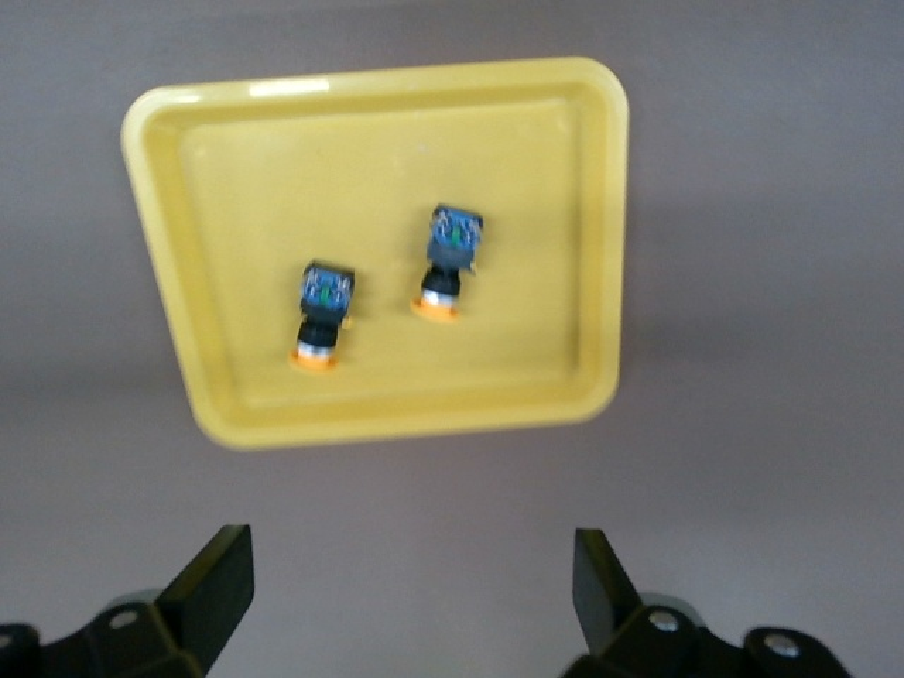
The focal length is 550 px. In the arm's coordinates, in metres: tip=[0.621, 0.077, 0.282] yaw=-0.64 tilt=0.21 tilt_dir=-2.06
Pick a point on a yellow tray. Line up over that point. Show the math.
Yellow tray: pixel (262, 177)
Where the gripper would land: (425, 311)
Offset right in the picture: about -0.116 m
Offset up in the picture: about 0.097 m
Picture right, in the arm's axes = (cos(yaw), sin(yaw)) = (cos(-0.64), sin(-0.64)) = (0.802, -0.597)
Picture up, in the arm's axes = (-sin(yaw), cos(yaw)) = (0.597, 0.802)
Move = offset right * picture right + offset up * picture up = -0.116 * (0.802, -0.597) + 0.097 * (0.597, 0.802) = (-0.035, 0.147) m
New position = tip + move = (0.621, 0.077) + (-0.035, 0.147) = (0.586, 0.224) m
Distance to move = sqrt((-0.035)^2 + 0.147^2) = 0.151 m
Lined up to begin with (within 0.02 m)? 0.151 >= 0.02, so no
